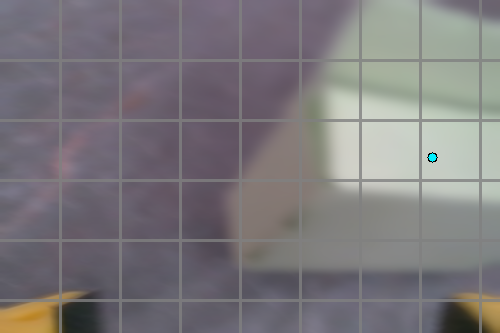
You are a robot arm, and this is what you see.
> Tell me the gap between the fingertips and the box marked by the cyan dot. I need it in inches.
3.8in
